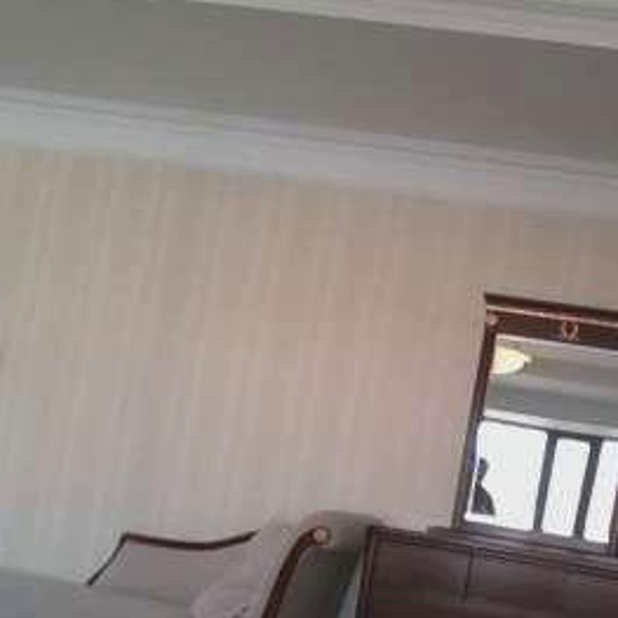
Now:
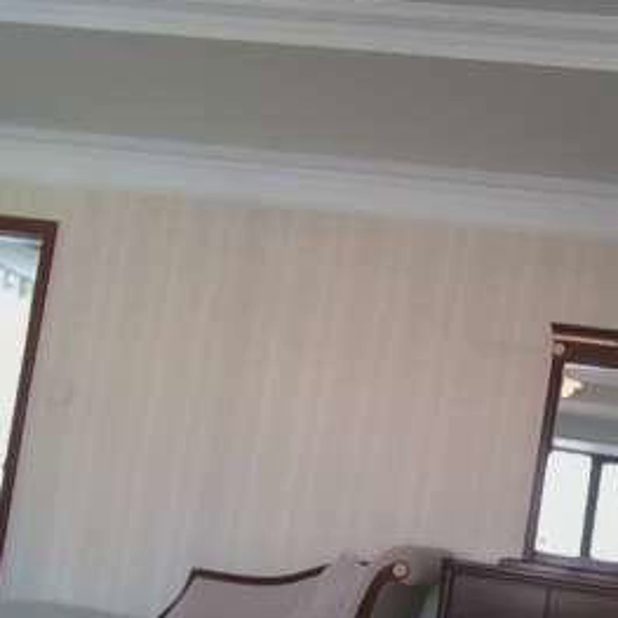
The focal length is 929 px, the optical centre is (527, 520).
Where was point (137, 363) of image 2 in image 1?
[69, 325]
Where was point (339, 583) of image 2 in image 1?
[265, 548]
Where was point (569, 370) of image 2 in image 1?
[501, 340]
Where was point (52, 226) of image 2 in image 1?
out of view
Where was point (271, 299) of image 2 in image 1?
[205, 264]
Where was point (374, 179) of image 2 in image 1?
[311, 145]
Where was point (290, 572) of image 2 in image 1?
[220, 537]
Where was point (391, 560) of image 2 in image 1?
[312, 525]
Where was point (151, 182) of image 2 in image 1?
[85, 141]
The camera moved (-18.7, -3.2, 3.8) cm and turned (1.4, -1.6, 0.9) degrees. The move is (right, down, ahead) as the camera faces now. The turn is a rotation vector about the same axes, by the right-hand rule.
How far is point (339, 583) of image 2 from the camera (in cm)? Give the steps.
Same point in image 1: (265, 548)
Lens distortion: small
With the camera's turn undone = (265, 548) rotated by (-1.4, 1.6, -0.9) degrees = (293, 574)
Parallax in x = 293 - 339 = -46 px
Pixels from centre = 293 - 527 = -234 px
Depth = (focal length * move right - pixels from centre * move ahead) / parallax = (929 * (-18.7) - (-234) * 3.8) / (-46) = (-17372.3 - (-889.2)) / (-46) = -16483.1 / (-46) = 358.3 cm
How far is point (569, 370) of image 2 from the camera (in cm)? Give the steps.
Same point in image 1: (501, 340)
Lens distortion: small
With the camera's turn undone = (501, 340) rotated by (-1.4, 1.6, -0.9) degrees = (524, 364)
Parallax in x = 524 - 569 = -45 px
Pixels from centre = 524 - 527 = -3 px
Depth = (focal length * move right - pixels from centre * move ahead) / parallax = (929 * (-18.7) - (-3) * 3.8) / (-45) = (-17372.3 - (-11.4)) / (-45) = -17360.9 / (-45) = 385.8 cm
